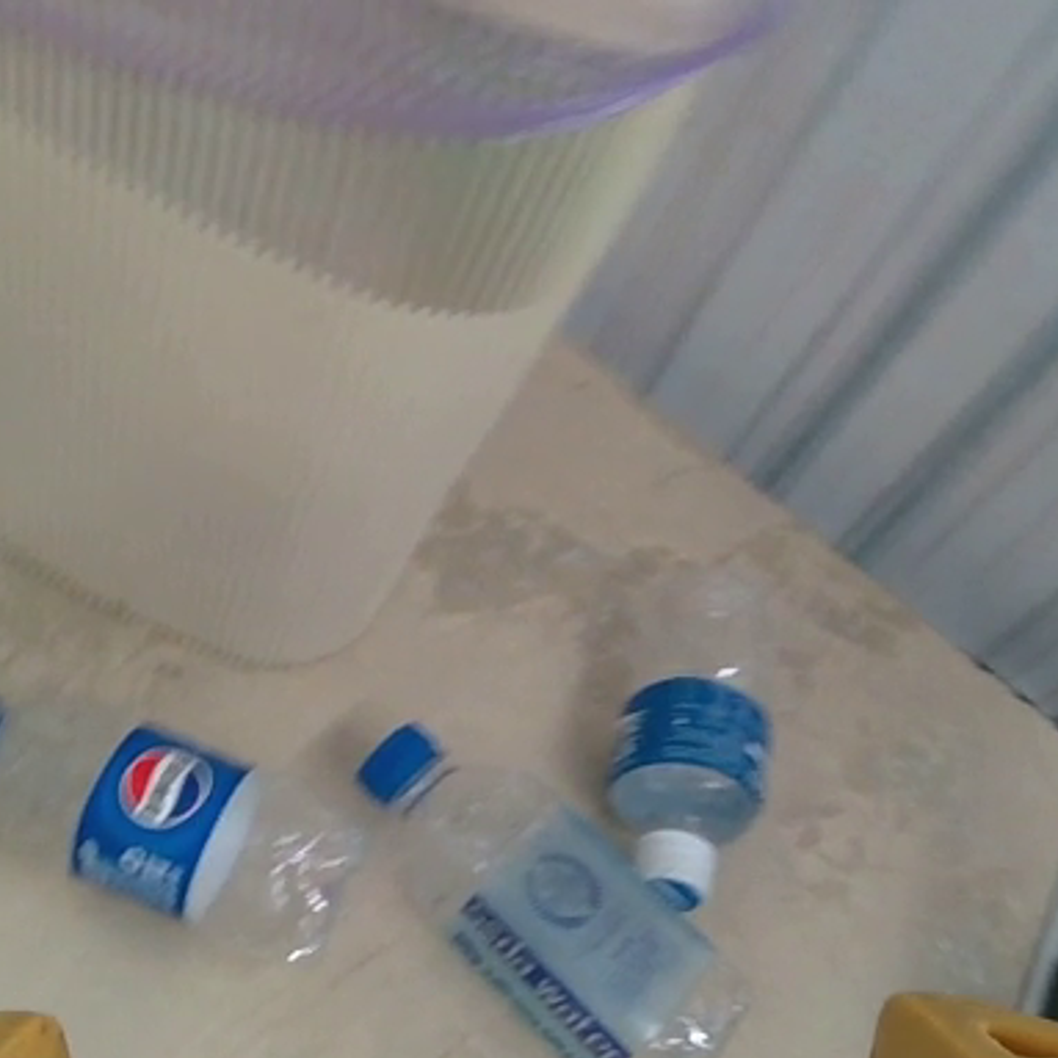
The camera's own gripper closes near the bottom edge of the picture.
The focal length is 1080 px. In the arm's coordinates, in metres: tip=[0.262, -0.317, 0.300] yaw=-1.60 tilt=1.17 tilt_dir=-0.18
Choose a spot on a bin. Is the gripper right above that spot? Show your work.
Bin: at (227, 360)
Spot straight below the gripper: below the image
Error right in the image: about -0.034 m
Error up in the image: about 0.240 m
Image right, in the arm's axes = (cos(yaw), sin(yaw)) = (cos(-1.60), sin(-1.60)) = (-0.029, -1.000)
Image up, in the arm's axes = (-sin(yaw), cos(yaw)) = (1.000, -0.029)
Move = error right * image right + error up * image up = -0.034 * (-0.029, -1.000) + 0.240 * (1.000, -0.029) = (0.241, 0.027) m
Goal = tip + move = (0.262, -0.317) + (0.241, 0.027) = (0.503, -0.290) m
Distance to move = sqrt(0.241^2 + 0.027^2) = 0.243 m
Lined up (within 0.02 m)? 0.243 >= 0.02, so no
